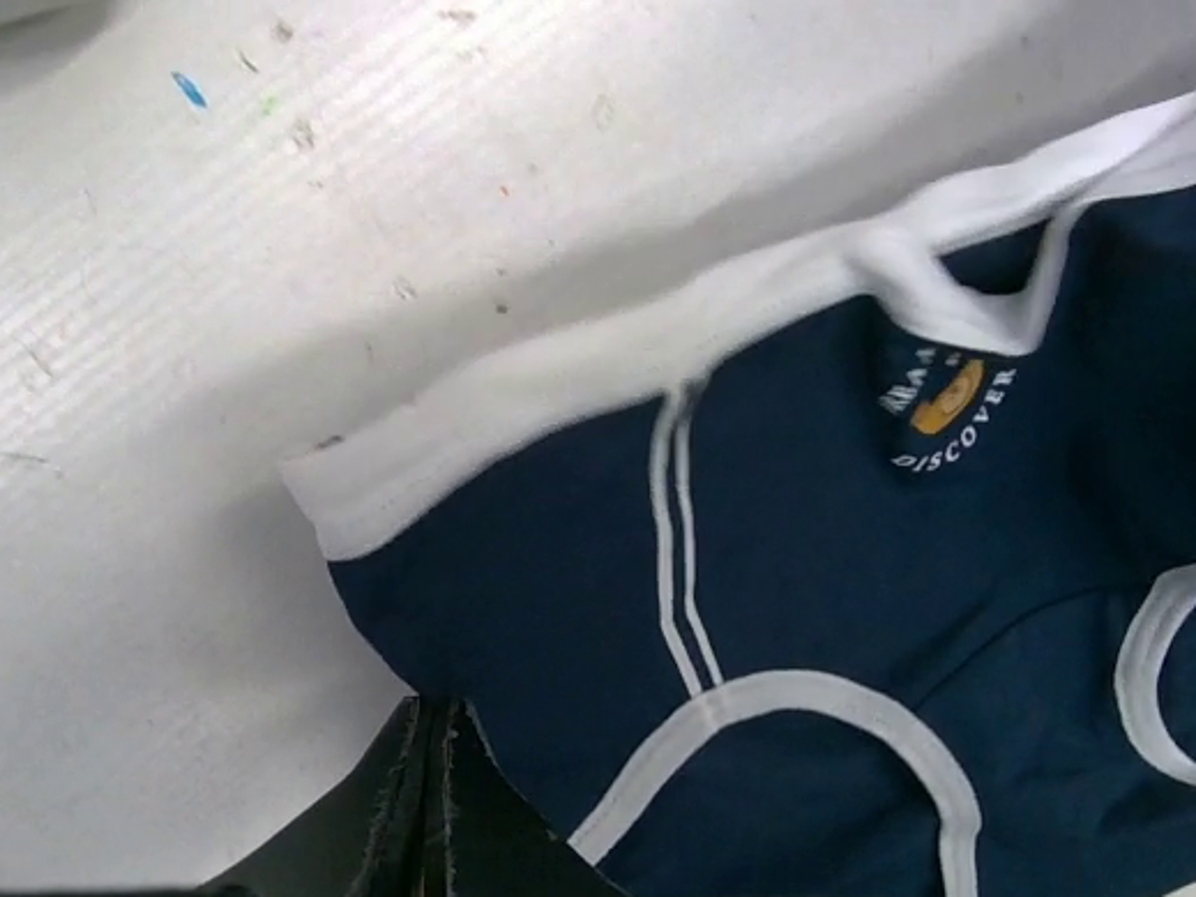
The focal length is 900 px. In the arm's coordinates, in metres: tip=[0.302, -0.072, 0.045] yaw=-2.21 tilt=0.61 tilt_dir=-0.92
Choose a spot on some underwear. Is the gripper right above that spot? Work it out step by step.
Underwear: pixel (821, 531)
Going straight down, the gripper lands at: (420, 658)
Offset right in the picture ≈ 0.084 m
Offset up in the picture ≈ 0.020 m
Picture right, in the arm's axes = (cos(yaw), sin(yaw)) = (cos(-2.21), sin(-2.21)) = (-0.597, -0.803)
Picture up, in the arm's axes = (-sin(yaw), cos(yaw)) = (0.803, -0.597)
Move = offset right * picture right + offset up * picture up = 0.084 * (-0.597, -0.803) + 0.020 * (0.803, -0.597) = (-0.034, -0.079) m
New position = tip + move = (0.302, -0.072) + (-0.034, -0.079) = (0.268, -0.151) m
Length of the move = sqrt((-0.034)^2 + (-0.079)^2) = 0.086 m
Lined up (within 0.02 m)? 0.086 >= 0.02, so no
